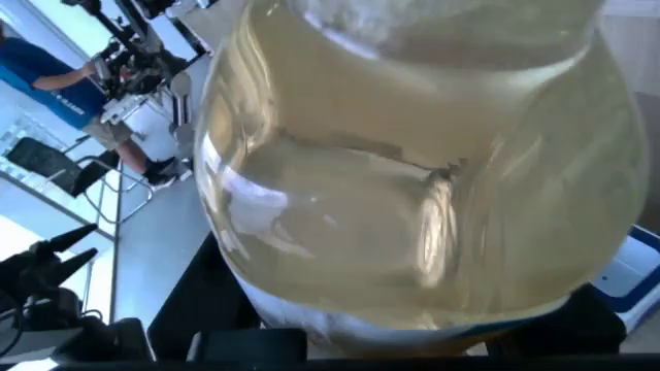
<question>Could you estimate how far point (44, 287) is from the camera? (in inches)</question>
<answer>around 19.0 in</answer>
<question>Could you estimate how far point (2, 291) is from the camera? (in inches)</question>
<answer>around 17.4 in</answer>
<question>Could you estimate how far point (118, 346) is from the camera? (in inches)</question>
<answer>around 21.9 in</answer>
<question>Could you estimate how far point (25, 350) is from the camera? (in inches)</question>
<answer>around 17.7 in</answer>
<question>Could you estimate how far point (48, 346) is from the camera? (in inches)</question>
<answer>around 18.6 in</answer>
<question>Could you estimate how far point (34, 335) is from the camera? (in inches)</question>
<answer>around 18.1 in</answer>
